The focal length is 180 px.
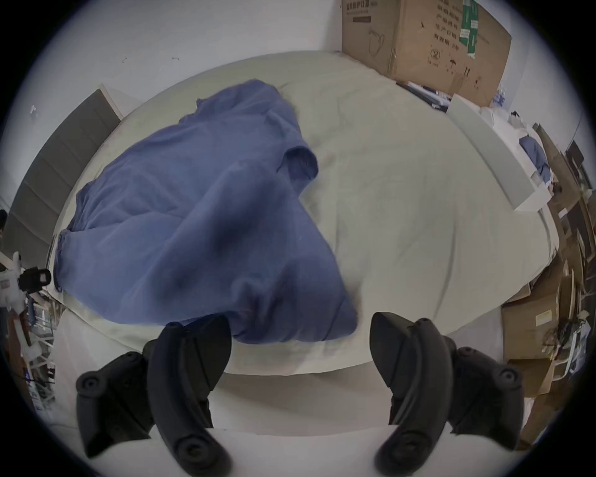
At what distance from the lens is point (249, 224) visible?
14.2 cm

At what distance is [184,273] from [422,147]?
32.0 cm

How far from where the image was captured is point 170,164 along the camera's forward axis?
0.667 ft

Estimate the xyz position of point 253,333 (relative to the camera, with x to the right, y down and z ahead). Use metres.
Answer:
(-0.032, 0.068, 0.114)

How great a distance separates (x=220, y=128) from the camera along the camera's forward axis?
8.89 inches

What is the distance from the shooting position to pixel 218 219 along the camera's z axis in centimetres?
13.1

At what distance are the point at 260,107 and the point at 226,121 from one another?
60 mm

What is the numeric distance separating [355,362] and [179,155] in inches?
12.94

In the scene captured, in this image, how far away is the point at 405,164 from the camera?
0.175 metres

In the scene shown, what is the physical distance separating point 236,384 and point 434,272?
0.662 ft

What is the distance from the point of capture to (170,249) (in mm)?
119

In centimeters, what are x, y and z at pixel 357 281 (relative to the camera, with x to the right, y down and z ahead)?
(4.6, 3.3, 13.0)

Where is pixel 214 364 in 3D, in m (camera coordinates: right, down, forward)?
(-0.045, 0.068, 0.073)

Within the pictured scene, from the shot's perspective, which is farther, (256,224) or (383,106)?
(383,106)

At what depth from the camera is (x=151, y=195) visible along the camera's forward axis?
0.182 m

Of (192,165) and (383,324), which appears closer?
(383,324)

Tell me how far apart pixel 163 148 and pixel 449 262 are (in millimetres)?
429

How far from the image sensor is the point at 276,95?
0.792 feet

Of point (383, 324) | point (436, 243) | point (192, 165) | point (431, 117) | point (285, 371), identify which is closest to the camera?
point (383, 324)

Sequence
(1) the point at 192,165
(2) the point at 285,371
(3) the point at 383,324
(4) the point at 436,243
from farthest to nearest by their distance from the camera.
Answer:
1. (1) the point at 192,165
2. (4) the point at 436,243
3. (2) the point at 285,371
4. (3) the point at 383,324

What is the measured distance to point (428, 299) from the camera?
117 millimetres

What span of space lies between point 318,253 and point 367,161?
124 mm

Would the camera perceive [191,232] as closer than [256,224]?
Yes
